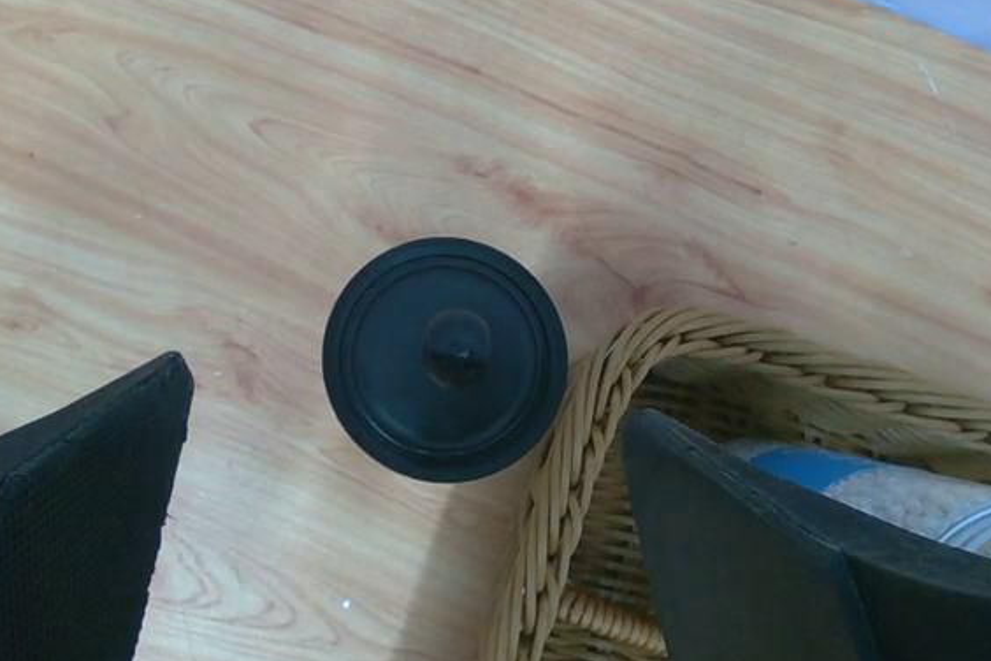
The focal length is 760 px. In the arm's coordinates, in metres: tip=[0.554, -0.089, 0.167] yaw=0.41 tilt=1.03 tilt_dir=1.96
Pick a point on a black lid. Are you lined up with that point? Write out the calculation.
Black lid: at (447, 355)
Spot straight below the gripper: (400, 424)
Error right in the picture ≈ 0.011 m
Error up in the picture ≈ 0.017 m
Picture right, in the arm's axes = (cos(yaw), sin(yaw)) = (cos(0.41), sin(0.41)) = (0.917, 0.399)
Picture up, in the arm's axes = (-sin(yaw), cos(yaw)) = (-0.399, 0.917)
Move = error right × picture right + error up × picture up = 0.011 × (0.917, 0.399) + 0.017 × (-0.399, 0.917) = (0.003, 0.020) m
Goal = tip + move = (0.554, -0.089) + (0.003, 0.020) = (0.557, -0.069) m
Distance to move = √(0.003² + 0.020²) = 0.02022 m
Lined up (within 0.02 m)? 0.02022 ≥ 0.02, so no
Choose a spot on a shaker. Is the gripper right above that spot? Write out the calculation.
Shaker: at (932, 500)
Spot straight below the gripper: (400, 424)
Error right in the picture ≈ 0.117 m
Error up in the picture ≈ -0.015 m
Picture right, in the arm's axes = (cos(yaw), sin(yaw)) = (cos(0.41), sin(0.41)) = (0.917, 0.399)
Picture up, in the arm's axes = (-sin(yaw), cos(yaw)) = (-0.399, 0.917)
Move = error right × picture right + error up × picture up = 0.117 × (0.917, 0.399) + (-0.015) × (-0.399, 0.917) = (0.113, 0.033) m
Goal = tip + move = (0.554, -0.089) + (0.113, 0.033) = (0.667, -0.056) m
Distance to move = √(0.113² + 0.033²) = 0.118 m
Lined up (within 0.02 m)? 0.118 ≥ 0.02, so no
